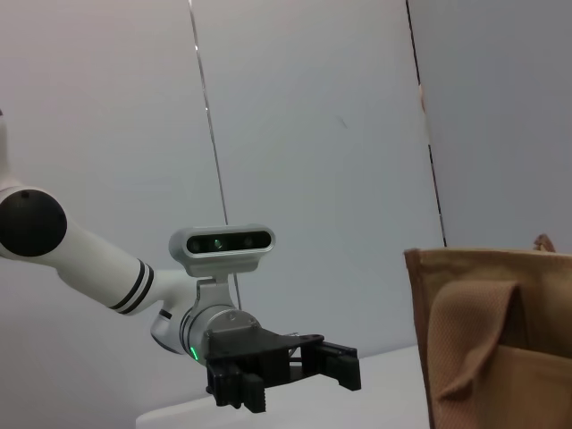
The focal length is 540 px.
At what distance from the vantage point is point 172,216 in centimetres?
92.1

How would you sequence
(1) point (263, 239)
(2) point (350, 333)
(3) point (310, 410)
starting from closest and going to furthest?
1. (1) point (263, 239)
2. (3) point (310, 410)
3. (2) point (350, 333)

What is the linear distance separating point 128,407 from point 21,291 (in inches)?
10.01

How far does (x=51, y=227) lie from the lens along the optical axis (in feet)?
1.666

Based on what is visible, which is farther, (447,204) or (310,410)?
(447,204)

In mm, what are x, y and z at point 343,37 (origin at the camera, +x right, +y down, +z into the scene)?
(95, -329, 1005)

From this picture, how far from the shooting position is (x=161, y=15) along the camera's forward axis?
91.7cm

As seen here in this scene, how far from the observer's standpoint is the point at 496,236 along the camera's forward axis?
92.7 centimetres

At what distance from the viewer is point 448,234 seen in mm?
1045

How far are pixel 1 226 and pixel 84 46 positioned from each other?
0.494m

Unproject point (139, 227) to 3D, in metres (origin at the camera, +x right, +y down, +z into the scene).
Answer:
(-0.254, 0.019, 0.906)

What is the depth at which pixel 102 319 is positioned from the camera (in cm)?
88.7

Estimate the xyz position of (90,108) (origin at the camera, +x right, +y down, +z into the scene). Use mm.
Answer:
(-327, -175, 887)

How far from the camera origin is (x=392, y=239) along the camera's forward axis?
1.032 m

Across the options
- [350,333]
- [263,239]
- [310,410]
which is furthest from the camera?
[350,333]

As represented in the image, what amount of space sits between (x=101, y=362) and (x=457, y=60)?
785 millimetres

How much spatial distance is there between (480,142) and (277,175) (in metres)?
0.353

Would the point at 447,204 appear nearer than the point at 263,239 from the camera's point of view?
No

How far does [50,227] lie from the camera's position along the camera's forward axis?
50.7 cm

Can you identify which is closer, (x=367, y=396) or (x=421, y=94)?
(x=367, y=396)

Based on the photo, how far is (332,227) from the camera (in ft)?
3.277

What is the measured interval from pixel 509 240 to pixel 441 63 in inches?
13.35

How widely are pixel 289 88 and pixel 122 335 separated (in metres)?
0.512
